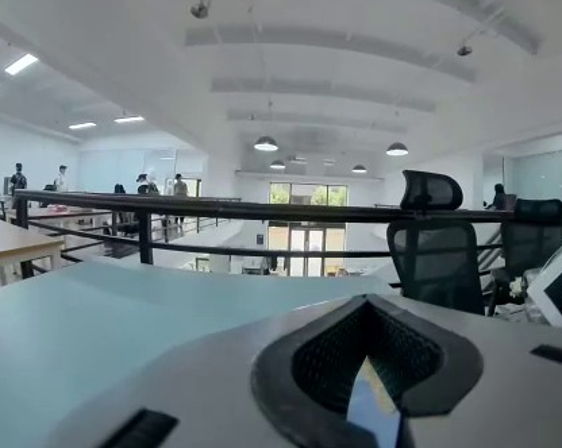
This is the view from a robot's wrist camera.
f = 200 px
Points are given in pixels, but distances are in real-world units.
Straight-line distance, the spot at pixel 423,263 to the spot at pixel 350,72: 4.12 m.
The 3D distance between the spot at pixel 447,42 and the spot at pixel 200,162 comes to 6.15 m.
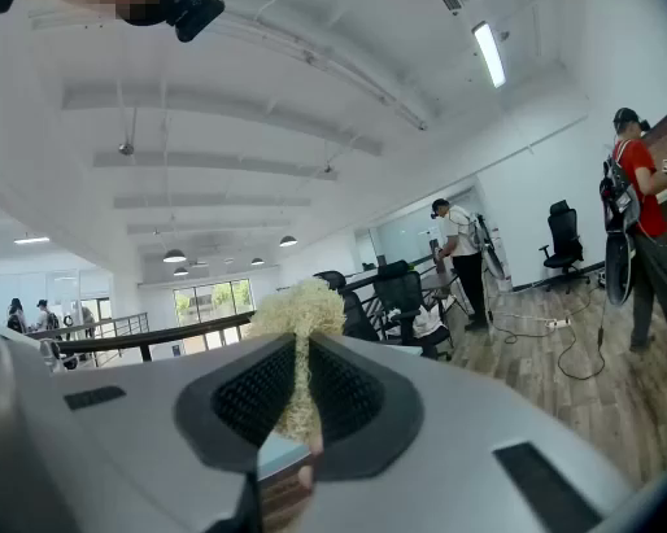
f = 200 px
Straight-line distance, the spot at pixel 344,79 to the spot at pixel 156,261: 7.16 m.
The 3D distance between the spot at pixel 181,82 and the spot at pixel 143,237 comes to 5.11 m.
